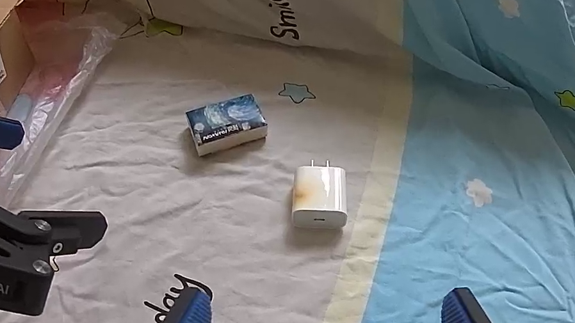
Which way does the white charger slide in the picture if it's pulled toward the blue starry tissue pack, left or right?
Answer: left
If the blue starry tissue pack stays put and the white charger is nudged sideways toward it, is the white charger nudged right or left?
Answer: left
